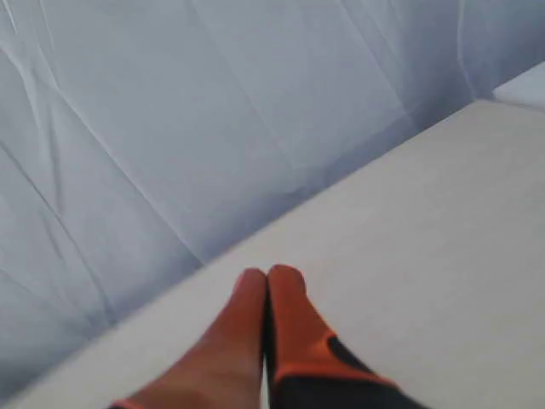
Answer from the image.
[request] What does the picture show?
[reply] Two orange-red gripper fingers point toward a bare, pale surface with a bluish-grey sheet behind it.
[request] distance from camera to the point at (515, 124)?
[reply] The depth is 550 mm.
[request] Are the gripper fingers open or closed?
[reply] The gripper fingers are closed, with their tips together.
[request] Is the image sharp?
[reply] No, the image is rather soft and blurry.
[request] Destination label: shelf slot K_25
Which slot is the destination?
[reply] The destination is shelf slot K_25.
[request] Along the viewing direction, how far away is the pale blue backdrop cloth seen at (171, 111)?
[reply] Approximately 644 mm.
